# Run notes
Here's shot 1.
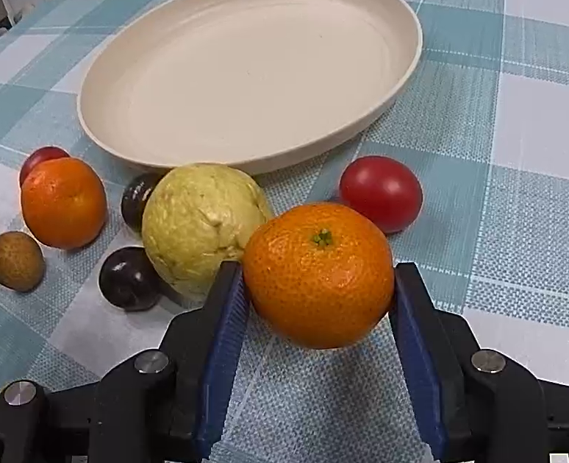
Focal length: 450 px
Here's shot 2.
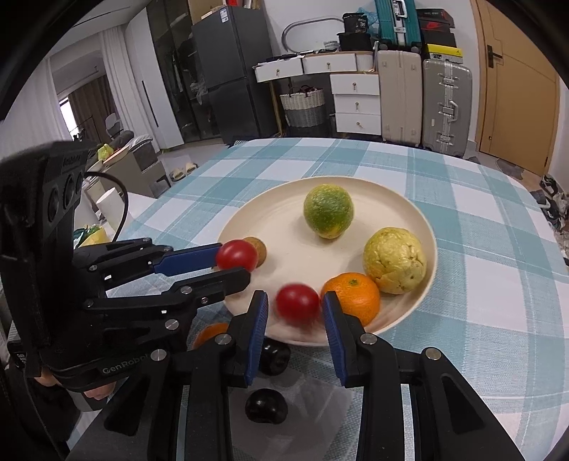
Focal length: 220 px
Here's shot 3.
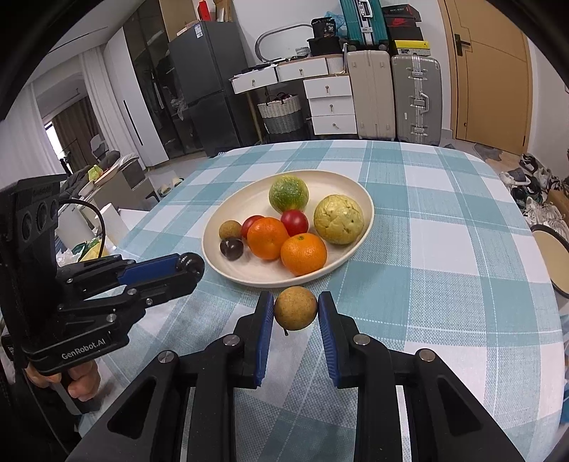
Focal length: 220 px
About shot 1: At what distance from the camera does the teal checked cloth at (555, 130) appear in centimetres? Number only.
18.9

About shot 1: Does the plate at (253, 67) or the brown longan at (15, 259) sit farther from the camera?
plate

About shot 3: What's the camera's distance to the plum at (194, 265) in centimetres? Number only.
15.4

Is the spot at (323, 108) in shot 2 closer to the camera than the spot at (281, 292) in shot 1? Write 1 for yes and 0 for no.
0

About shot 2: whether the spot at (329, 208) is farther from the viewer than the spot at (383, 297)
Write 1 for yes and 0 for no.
1

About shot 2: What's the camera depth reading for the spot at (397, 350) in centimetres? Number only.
7.2

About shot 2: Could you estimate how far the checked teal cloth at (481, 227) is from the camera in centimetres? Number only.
18.6

